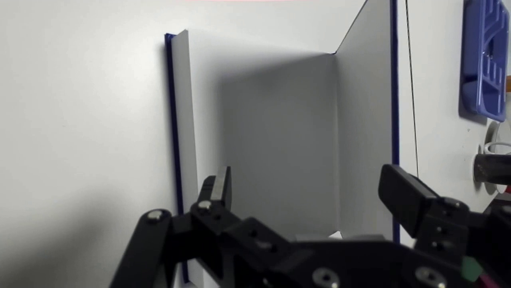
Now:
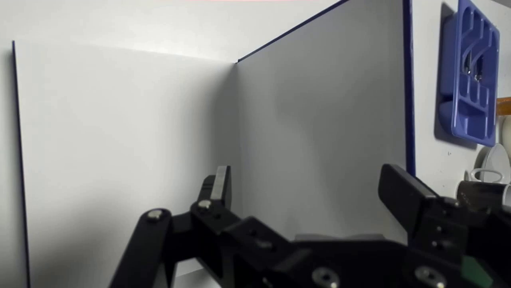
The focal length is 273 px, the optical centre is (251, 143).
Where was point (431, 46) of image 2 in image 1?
[457, 29]
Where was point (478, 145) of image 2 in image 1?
[488, 121]
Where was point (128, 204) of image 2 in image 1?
[258, 190]
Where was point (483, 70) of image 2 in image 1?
[494, 51]
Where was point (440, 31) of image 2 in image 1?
[463, 15]
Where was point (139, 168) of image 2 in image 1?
[264, 157]
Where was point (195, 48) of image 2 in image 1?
[294, 40]
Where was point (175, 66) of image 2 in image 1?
[284, 59]
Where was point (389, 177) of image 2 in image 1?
on the gripper
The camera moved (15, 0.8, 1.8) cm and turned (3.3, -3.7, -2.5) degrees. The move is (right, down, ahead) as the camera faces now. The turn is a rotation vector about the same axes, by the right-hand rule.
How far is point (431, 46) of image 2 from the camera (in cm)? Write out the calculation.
In image 1: (457, 29)
Lens distortion: small
Without the rotation = (457, 29) rotated by (-3.3, 3.7, 2.5) degrees = (486, 51)
Disparity in x = 486 − 431 = 55 px
Pixels from centre = 486 − 251 = 235 px
Depth = (focal length × move right − pixels from centre × move ahead) / disparity = (273 × 15 − 235 × 1.8) / 55 = (4095 − 423) / 55 = 3672 / 55 = 66.8 cm
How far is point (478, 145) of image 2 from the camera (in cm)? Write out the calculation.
In image 1: (488, 121)
Lens distortion: small
Without the rotation = (488, 121) rotated by (-3.3, 3.7, 2.5) degrees = (521, 147)
Disparity in x = 521 − 478 = 43 px
Pixels from centre = 521 − 251 = 270 px
Depth = (focal length × move right − pixels from centre × move ahead) / disparity = (273 × 15 − 270 × 1.8) / 43 = (4095 − 486) / 43 = 3609 / 43 = 83.9 cm
